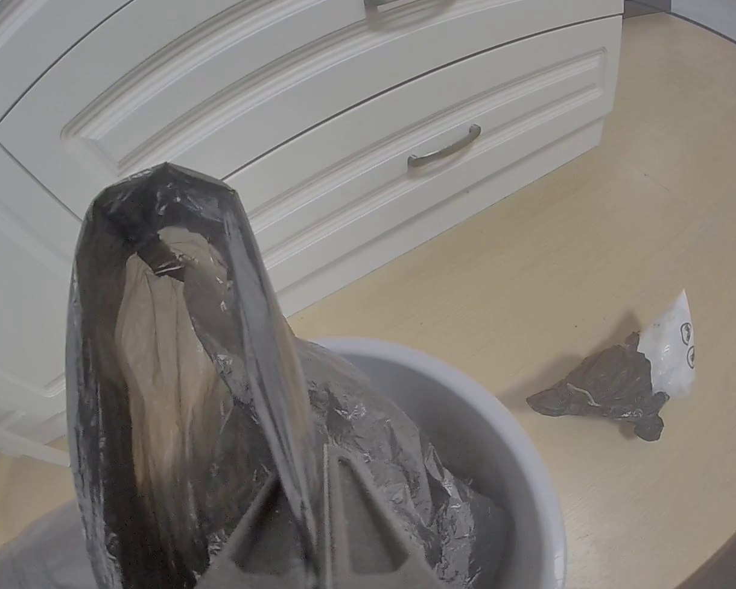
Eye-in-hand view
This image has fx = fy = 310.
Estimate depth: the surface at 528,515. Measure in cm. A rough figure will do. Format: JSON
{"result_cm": 12}
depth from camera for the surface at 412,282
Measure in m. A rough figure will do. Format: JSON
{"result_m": 0.48}
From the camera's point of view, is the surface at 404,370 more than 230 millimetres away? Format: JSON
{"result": false}
